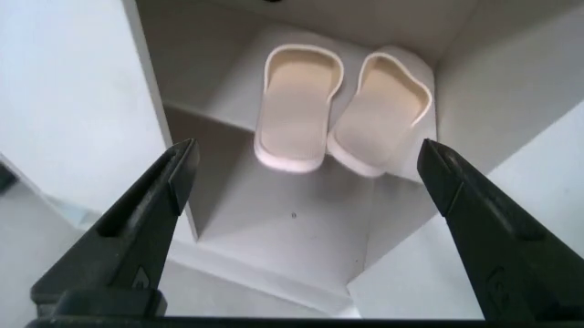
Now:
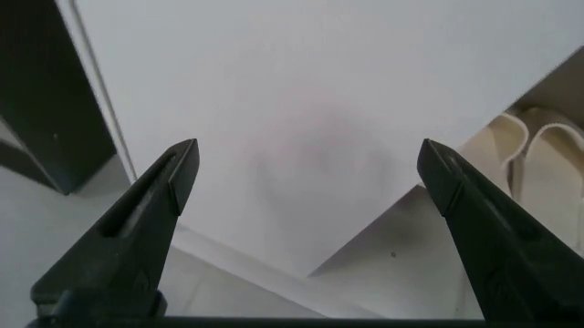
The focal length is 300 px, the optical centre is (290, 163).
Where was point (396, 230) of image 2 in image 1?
[299, 196]
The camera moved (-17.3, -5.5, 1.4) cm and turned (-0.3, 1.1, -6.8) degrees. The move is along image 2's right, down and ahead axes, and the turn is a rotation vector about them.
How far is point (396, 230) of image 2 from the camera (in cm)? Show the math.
In image 1: (299, 196)
Lens distortion: small
With the camera's turn undone = (299, 196) rotated by (0.3, -1.1, 6.8) degrees = (289, 195)
Disparity in x = 289 - 396 = -107 px
Pixels from centre = 289 - 290 = -1 px
Depth = (focal length · move right - pixels from centre · move ahead) / disparity = (300 · (-17.3) - (-1) · 1.4) / (-107) = (-5190 - (-1.4)) / (-107) = -5188.6 / (-107) = 48.5 cm
